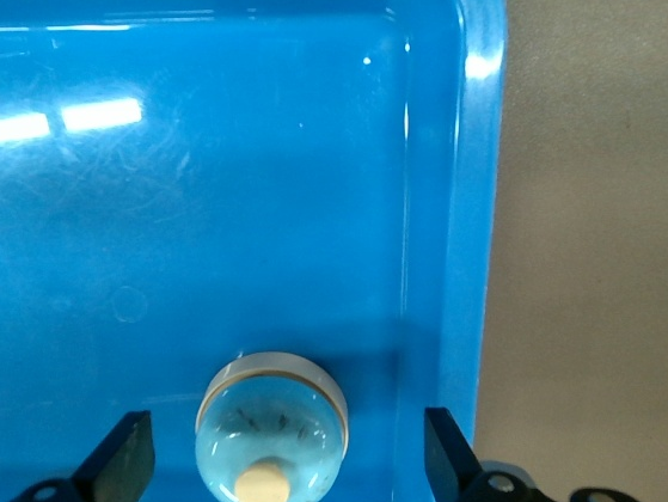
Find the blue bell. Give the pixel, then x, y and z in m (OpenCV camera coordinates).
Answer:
(270, 435), at (-0.023, 0.066, 0.165)

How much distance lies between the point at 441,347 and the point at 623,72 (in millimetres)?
119

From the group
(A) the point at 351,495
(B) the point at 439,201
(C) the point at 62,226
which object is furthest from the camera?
(A) the point at 351,495

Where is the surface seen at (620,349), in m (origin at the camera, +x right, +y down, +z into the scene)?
(0.121, 0.042, 0.197)

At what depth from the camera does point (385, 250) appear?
18.2 centimetres

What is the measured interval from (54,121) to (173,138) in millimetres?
46

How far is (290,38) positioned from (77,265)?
0.404 ft

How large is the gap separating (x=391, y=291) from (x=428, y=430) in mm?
59

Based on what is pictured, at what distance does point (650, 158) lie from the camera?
0.177 m

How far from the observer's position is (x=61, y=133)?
170 millimetres

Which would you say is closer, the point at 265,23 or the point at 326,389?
the point at 265,23

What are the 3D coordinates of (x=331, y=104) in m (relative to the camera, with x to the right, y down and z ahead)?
(-0.001, -0.053, 0.168)

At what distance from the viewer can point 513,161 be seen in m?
0.177

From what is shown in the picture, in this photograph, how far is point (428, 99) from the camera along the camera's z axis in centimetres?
15.6

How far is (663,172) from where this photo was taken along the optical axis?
0.584ft

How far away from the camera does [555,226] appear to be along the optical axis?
0.183 m

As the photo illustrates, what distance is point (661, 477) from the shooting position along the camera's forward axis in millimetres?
214

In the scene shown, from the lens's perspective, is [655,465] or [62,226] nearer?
[62,226]
